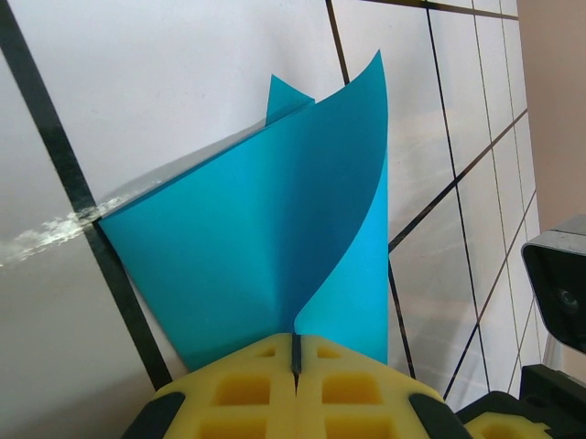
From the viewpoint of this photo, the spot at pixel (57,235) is 6.2 cm away.
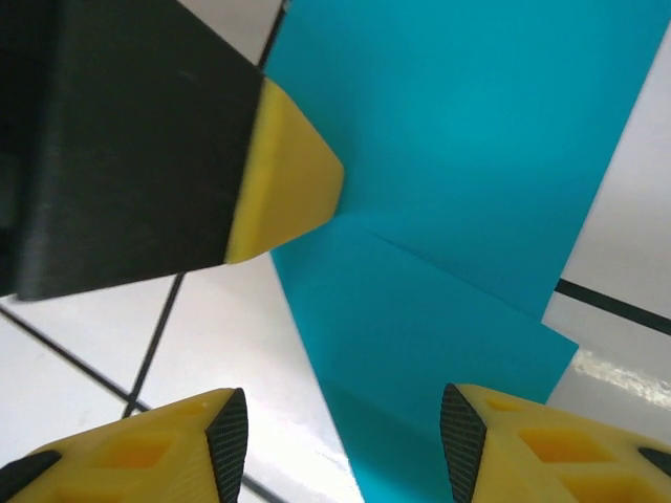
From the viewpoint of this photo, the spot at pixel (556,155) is 11.6 cm away.
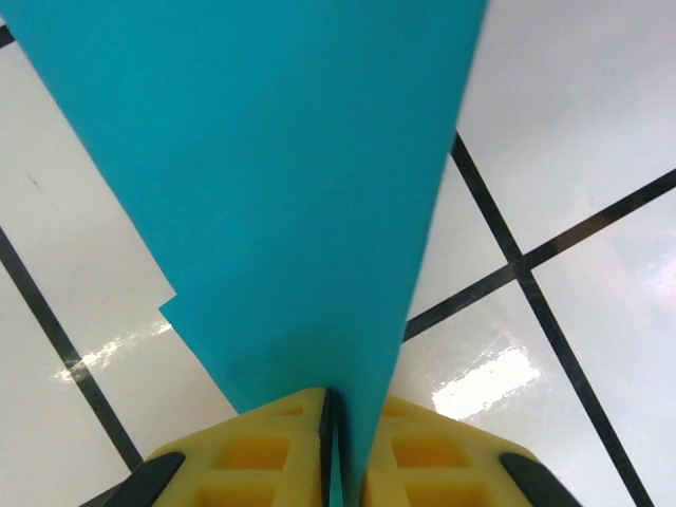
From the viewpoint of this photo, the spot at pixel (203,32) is 8.9 cm away.
